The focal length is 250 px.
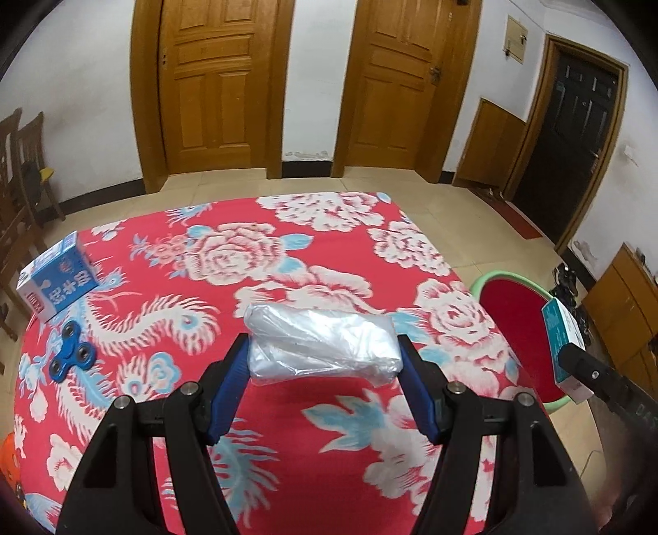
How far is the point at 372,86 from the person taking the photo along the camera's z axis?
1.463 m

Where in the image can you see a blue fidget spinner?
(71, 350)

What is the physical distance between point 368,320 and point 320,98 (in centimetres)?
161.5

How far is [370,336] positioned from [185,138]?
1.963 metres

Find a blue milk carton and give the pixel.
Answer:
[57,283]

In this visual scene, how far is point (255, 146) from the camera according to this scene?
1.607m

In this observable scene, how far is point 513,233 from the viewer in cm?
158.7

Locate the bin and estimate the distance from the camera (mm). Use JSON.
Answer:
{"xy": [513, 304], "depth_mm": 367}

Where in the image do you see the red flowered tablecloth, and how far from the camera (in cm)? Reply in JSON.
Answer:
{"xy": [287, 263], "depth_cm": 27.1}

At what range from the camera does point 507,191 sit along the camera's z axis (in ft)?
6.658

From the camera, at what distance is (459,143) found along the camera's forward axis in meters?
1.728

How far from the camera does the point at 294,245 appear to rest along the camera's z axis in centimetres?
29.2

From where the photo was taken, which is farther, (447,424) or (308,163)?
(308,163)

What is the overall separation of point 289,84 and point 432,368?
161.4 centimetres

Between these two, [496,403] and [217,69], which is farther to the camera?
[217,69]

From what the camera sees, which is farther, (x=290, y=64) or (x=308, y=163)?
(x=308, y=163)

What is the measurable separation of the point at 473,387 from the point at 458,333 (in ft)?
0.195

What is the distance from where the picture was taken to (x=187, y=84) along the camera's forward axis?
115.5 centimetres

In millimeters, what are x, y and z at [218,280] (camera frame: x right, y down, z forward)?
(-110, 9, 242)

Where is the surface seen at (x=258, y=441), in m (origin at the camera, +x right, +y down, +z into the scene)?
(-0.047, 0.117, 0.142)

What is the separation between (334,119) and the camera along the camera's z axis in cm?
142.8

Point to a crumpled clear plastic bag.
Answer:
[323,345]
